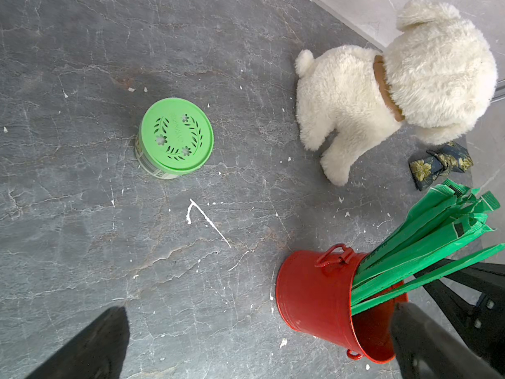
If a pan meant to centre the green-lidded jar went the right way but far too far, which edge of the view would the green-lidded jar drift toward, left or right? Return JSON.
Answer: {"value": "right"}
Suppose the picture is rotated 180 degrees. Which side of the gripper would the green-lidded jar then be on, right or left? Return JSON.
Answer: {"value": "right"}
